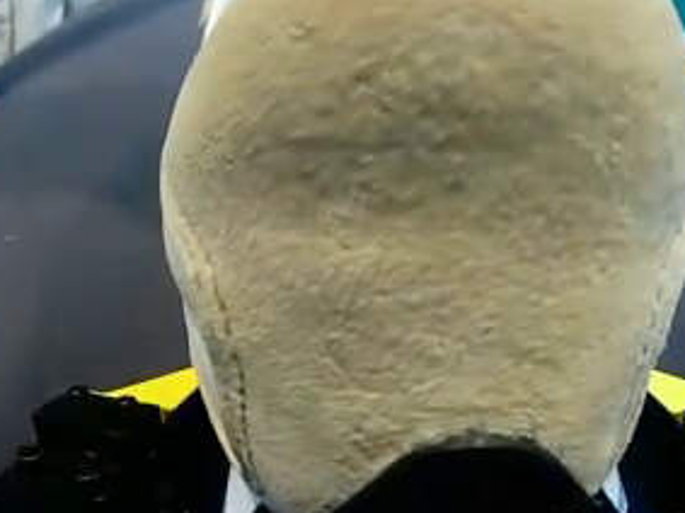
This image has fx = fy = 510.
**Estimate the camera's range to pixel (647, 359). (in centimetres) No need to be exact. Return JSON.**
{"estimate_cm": 6}

**Estimate the camera's range to pixel (117, 32). (in centimetres) No need to be exact. Return JSON.**
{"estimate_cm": 43}

**Estimate the camera's range to pixel (359, 306). (in centimetres) No need to be exact. Return JSON.**
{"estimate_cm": 6}

**Estimate the camera's range to pixel (30, 434). (in centimetres) No need to be exact. Return JSON.**
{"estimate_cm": 13}

**Estimate the camera's range to pixel (93, 136). (in centimetres) No need to be exact. Return JSON.**
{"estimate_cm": 26}

**Estimate the camera's range to pixel (444, 453). (in centimetres) No need to be exact. Return JSON.**
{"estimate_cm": 6}

**What's the depth of pixel (44, 262) in this frame? (in centimetres) No need to be exact. Return JSON.**
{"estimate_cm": 19}

**Checking: how far is pixel (444, 453) from pixel (44, 262)? (in centimetres) No need to be exact. Return JSON.**
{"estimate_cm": 19}

